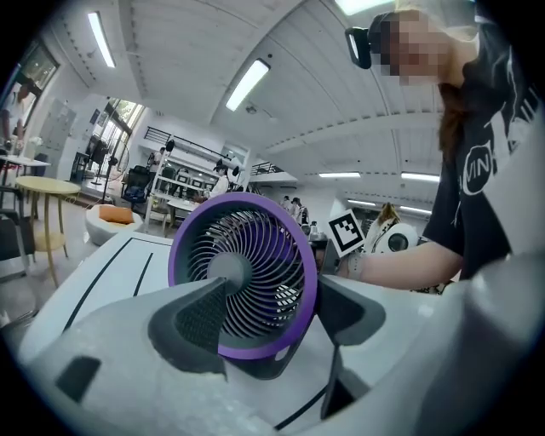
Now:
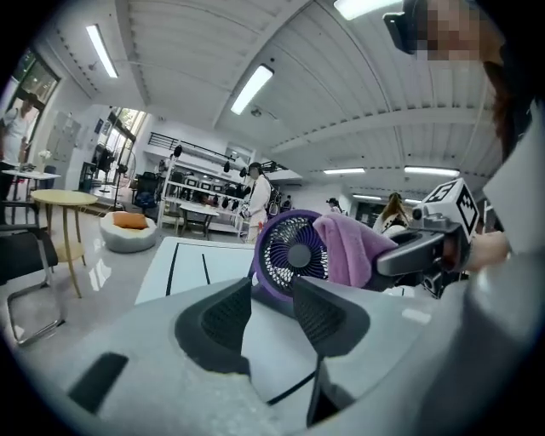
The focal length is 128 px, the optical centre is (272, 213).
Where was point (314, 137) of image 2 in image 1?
[310, 138]
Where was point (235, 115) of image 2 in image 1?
[230, 111]
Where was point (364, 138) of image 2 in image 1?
[360, 141]
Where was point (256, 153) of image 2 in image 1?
[251, 153]
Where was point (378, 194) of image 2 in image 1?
[373, 200]
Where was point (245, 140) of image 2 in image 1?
[241, 139]
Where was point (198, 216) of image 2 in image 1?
[187, 214]
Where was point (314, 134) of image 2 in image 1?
[310, 136]
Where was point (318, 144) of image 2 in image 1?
[314, 146]
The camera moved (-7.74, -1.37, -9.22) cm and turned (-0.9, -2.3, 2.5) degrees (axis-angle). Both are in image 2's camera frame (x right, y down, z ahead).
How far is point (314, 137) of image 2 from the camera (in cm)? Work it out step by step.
In image 1: (310, 138)
Lens distortion: too large to triangulate
Depth ≈ 255.9 cm
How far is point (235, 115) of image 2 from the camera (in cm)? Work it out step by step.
In image 1: (230, 111)
Lens distortion: too large to triangulate
Depth ≈ 251.8 cm
